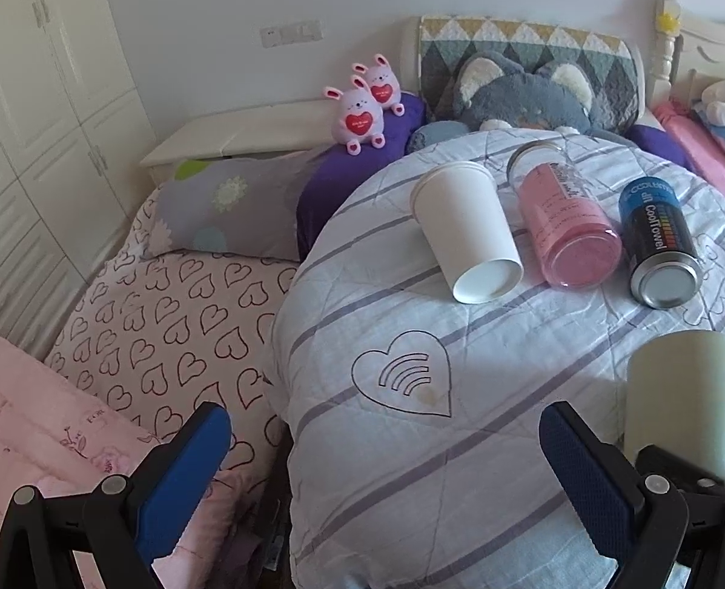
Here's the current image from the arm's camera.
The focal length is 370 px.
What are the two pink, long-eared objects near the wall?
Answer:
Toy rabbits
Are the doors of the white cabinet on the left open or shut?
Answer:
Shut
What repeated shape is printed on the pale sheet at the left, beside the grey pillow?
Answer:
Hearts
Check whether the distance from the camera to the white paper cup at (466, 230) is below 12 inches. Reply YES or NO.
Answer:
YES
